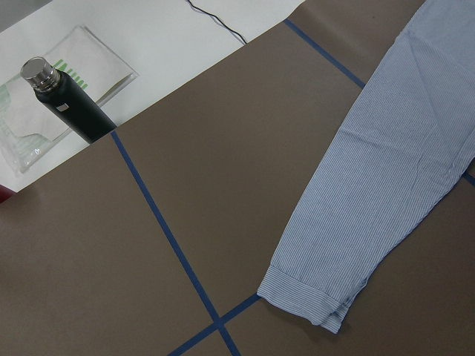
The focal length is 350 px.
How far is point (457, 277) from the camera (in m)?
0.438
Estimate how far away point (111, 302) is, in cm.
51.3
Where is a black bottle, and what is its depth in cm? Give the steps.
Pixel: (56, 89)
Endpoints: (53, 112), (79, 87)
Size in the image = √((79 − 53)² + (112 − 87)²) = 36 px
Actual size ≈ 6.4 cm
Depth = focal length × actual size / size in the image = 350 × 6.4 / 36 = 62.2 cm
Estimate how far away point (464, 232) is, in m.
0.459
